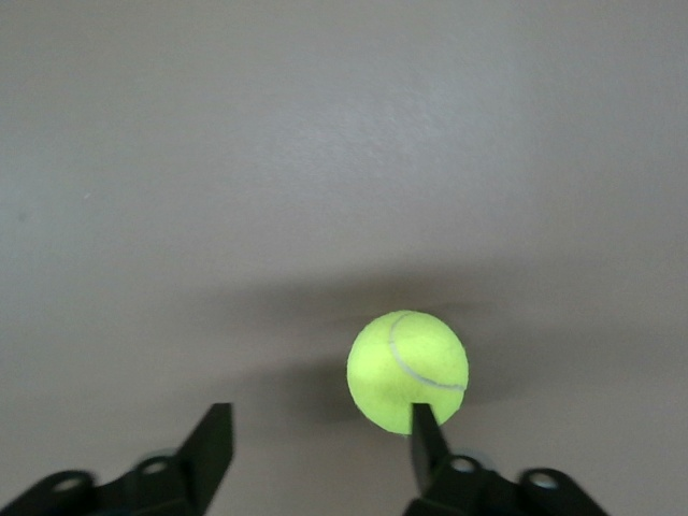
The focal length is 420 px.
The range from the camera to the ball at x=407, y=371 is 183 millimetres.
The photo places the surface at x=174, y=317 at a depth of 251 millimetres.
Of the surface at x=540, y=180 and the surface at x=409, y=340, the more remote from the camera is the surface at x=540, y=180.
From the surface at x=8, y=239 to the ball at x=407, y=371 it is 251 millimetres.
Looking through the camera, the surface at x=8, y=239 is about 251 millimetres away.
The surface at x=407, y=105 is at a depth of 228 millimetres.
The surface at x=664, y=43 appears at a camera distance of 212 millimetres.
